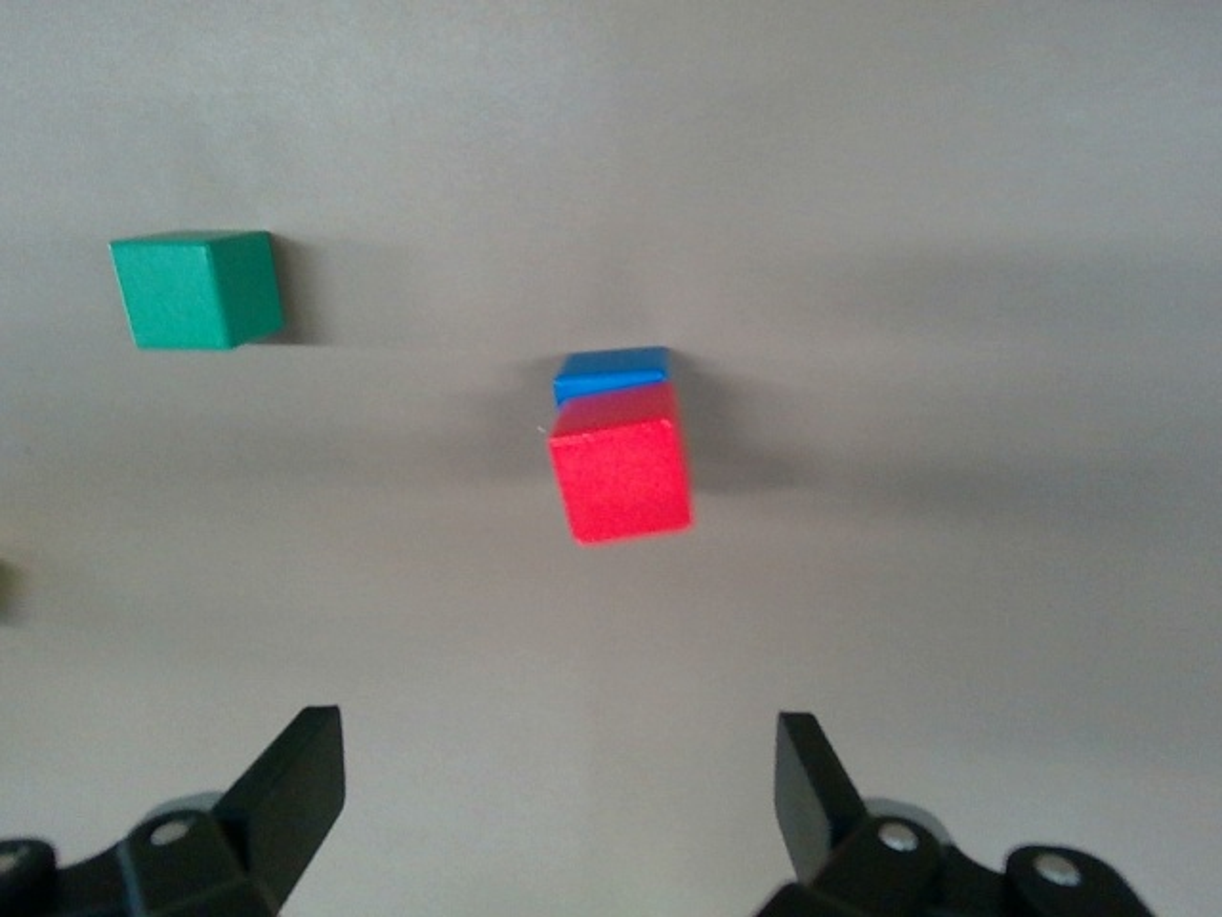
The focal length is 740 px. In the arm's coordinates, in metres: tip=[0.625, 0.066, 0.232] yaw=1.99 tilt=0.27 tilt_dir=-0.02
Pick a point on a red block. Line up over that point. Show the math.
Red block: at (617, 440)
Spot straight below the gripper: (622, 499)
Error right in the image: about -0.001 m
Error up in the image: about 0.024 m
Image right, in the arm's axes = (cos(yaw), sin(yaw)) = (cos(1.99), sin(1.99)) = (-0.407, 0.913)
Image up, in the arm's axes = (-sin(yaw), cos(yaw)) = (-0.913, -0.407)
Move = error right * image right + error up * image up = -0.001 * (-0.407, 0.913) + 0.024 * (-0.913, -0.407) = (-0.022, -0.011) m
Goal = tip + move = (0.625, 0.066) + (-0.022, -0.011) = (0.603, 0.055) m
Distance to move = sqrt((-0.022)^2 + (-0.011)^2) = 0.025 m
Lined up before the move (within 0.02 m)? 0.025 >= 0.02, so no
